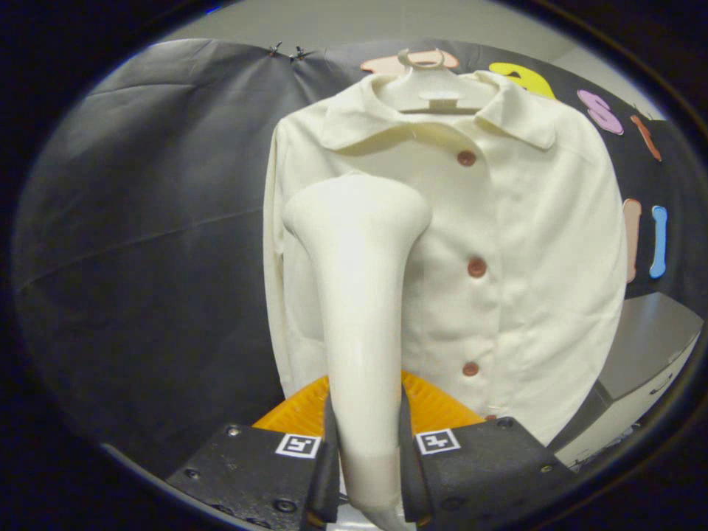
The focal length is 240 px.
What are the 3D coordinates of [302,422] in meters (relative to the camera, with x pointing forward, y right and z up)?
(0.081, -0.024, -0.077)

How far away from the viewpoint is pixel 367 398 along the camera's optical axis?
89 mm

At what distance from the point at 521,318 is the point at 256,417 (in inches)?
22.61

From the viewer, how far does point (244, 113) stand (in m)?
0.418

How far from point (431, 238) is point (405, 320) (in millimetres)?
86

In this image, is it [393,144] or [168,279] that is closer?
[393,144]

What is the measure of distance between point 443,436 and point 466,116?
0.889 feet

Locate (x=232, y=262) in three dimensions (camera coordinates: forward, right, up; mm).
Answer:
(428, -236, 9)

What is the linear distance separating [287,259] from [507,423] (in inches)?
9.70

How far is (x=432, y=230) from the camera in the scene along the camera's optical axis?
192 mm

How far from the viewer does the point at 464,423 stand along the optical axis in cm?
7.1

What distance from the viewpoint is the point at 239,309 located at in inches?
16.94

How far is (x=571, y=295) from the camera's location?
156 mm

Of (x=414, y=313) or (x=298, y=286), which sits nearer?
(x=414, y=313)

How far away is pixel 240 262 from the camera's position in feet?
1.432

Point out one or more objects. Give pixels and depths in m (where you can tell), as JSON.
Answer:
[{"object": "garment steamer", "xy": [358, 310]}, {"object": "pale hanger", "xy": [429, 88]}, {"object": "grey box", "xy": [644, 353]}, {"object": "cream jacket", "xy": [506, 258], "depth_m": 0.172}]

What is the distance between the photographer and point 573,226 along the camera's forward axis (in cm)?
15.2

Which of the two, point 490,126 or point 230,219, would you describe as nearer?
point 490,126
